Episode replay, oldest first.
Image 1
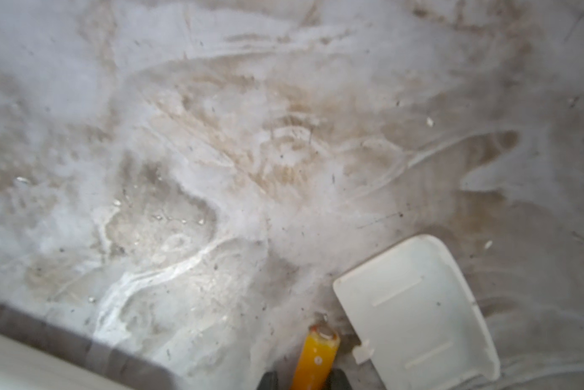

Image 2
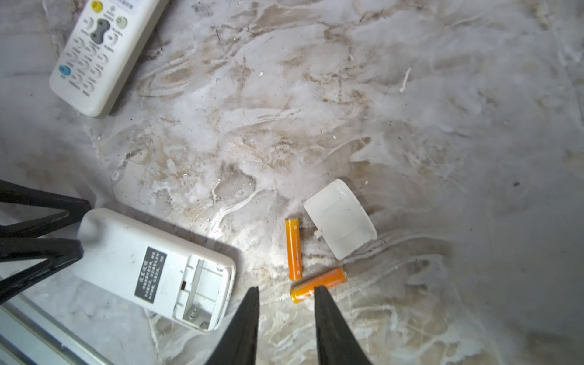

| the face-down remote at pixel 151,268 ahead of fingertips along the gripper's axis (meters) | 0.050 |
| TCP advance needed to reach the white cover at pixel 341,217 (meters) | 0.065 |
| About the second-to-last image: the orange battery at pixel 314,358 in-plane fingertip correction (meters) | 0.005 right; 0.015 up |
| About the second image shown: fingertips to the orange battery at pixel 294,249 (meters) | 0.058 |
